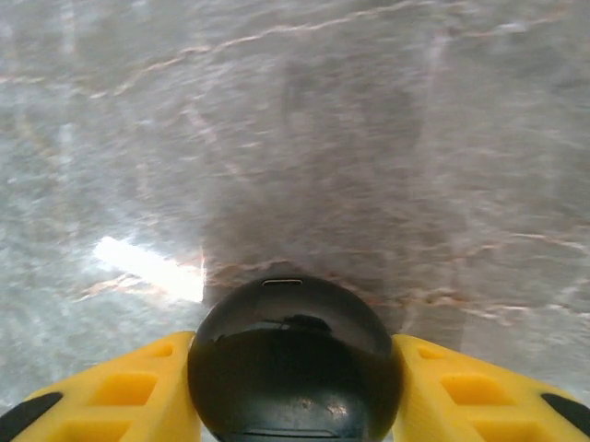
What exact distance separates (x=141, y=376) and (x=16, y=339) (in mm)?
73

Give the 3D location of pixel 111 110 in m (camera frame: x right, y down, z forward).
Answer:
(-0.044, -0.026, 0.084)

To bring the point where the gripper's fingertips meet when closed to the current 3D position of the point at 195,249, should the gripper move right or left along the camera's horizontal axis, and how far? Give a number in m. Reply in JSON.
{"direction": "left", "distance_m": 0.027}

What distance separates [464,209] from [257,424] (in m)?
0.063

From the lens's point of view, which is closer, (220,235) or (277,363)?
(277,363)

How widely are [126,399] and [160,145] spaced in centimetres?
5.5

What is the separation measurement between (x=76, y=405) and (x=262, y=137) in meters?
0.062

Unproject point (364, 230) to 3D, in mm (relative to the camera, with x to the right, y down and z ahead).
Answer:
(16, 3, 85)

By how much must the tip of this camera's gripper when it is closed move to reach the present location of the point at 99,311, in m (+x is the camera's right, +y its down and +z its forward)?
(-0.059, -0.008, 0.011)

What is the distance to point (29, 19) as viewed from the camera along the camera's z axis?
0.080 m

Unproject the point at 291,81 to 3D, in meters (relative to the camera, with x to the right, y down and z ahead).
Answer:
(-0.001, -0.029, 0.077)

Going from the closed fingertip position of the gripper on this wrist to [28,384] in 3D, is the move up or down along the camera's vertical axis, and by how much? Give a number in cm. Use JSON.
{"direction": "down", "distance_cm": 2.0}

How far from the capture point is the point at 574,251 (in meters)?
0.080

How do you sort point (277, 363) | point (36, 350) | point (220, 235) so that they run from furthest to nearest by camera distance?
point (36, 350), point (220, 235), point (277, 363)

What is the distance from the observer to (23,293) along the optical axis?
107 millimetres

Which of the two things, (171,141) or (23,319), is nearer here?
(171,141)

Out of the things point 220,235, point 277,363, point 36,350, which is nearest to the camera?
point 277,363

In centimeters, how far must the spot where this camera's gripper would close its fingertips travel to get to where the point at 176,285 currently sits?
3.8

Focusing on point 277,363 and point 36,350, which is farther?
point 36,350

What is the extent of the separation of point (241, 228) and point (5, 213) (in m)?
0.067

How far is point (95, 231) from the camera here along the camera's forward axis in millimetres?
96

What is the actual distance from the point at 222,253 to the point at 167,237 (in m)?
0.015

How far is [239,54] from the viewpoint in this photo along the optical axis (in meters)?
0.077

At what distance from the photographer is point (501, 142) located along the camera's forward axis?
0.246 feet

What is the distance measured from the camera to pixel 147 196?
9.0 cm

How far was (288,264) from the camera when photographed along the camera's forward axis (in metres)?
0.091

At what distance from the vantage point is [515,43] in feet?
0.226
